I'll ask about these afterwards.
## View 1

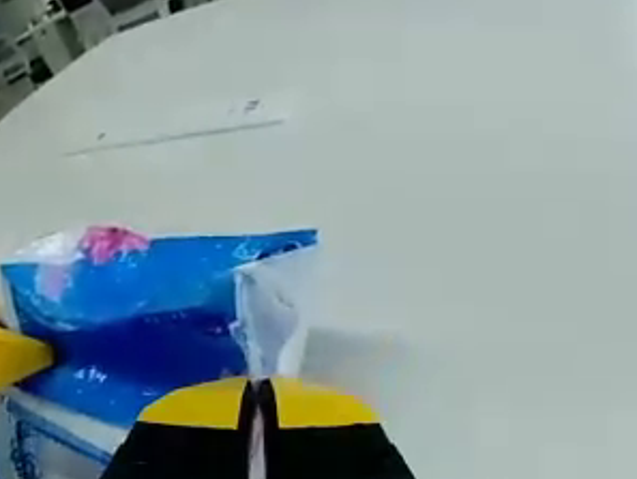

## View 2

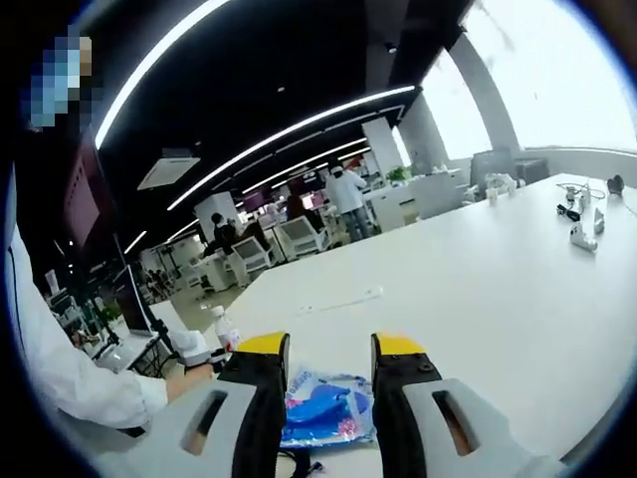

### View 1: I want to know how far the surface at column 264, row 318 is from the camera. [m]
0.133 m

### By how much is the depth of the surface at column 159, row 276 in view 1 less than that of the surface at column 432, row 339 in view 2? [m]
0.194 m

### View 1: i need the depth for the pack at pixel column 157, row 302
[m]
0.142 m

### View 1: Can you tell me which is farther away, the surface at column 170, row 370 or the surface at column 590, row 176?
the surface at column 590, row 176

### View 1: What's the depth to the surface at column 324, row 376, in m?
0.189 m

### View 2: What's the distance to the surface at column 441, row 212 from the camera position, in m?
1.854 m

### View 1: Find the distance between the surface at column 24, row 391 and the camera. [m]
0.156 m

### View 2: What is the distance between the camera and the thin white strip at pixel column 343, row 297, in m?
0.648 m

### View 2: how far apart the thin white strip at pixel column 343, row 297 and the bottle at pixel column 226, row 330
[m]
0.368 m

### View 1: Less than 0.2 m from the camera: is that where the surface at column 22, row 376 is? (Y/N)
Y

